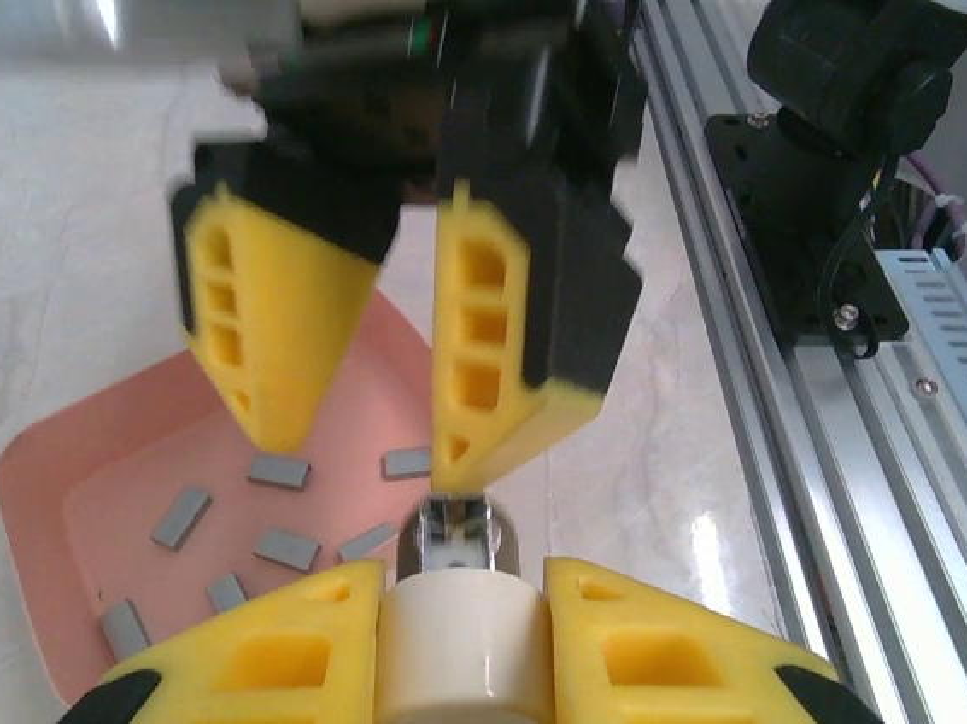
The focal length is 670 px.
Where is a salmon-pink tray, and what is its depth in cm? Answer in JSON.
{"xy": [36, 467], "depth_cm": 28.7}
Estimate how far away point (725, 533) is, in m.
0.296
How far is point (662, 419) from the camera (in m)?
0.332
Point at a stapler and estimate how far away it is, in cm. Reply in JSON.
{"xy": [457, 533], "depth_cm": 9.1}
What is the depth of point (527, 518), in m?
0.300
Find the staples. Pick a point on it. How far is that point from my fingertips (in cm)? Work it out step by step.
Where the fingertips would meet: pixel (465, 597), depth ≈ 9.3 cm
Staples: pixel (277, 472), depth ≈ 30.8 cm
Ahead = object depth - fingertip depth = 30.8 - 9.3 = 21.5 cm
Right of the fingertips ≈ -8.5 cm
Down from the fingertips ≈ 2.4 cm
Straight-line distance = sqrt(ahead^2 + right^2 + down^2) = sqrt(21.5^2 + (-8.5)^2 + 2.4^2) = 23.2 cm
